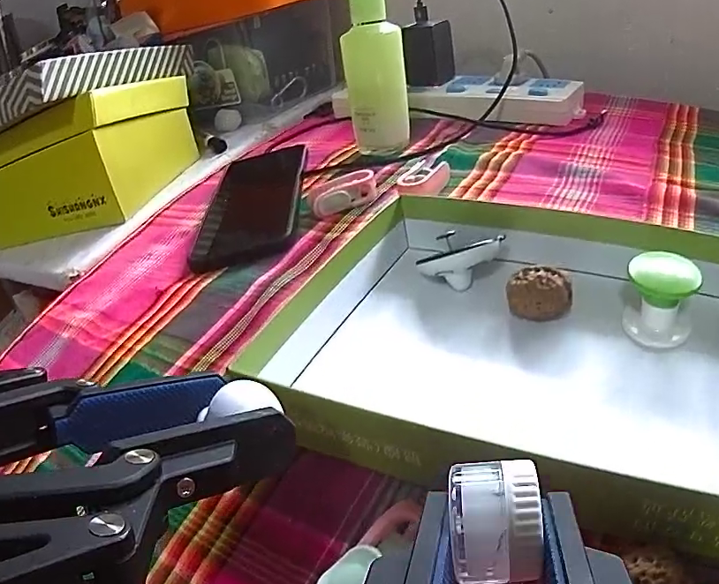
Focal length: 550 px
What's the spatial distance between the spot at pixel x=261, y=557 and the spot at pixel x=276, y=326? (in inches)
3.6
Which is more close to camera, the spot at pixel x=466, y=360 or the spot at pixel x=705, y=116?
spot at pixel x=466, y=360
Give me the range from the camera to the spot at pixel x=438, y=23. (in inches)
19.3
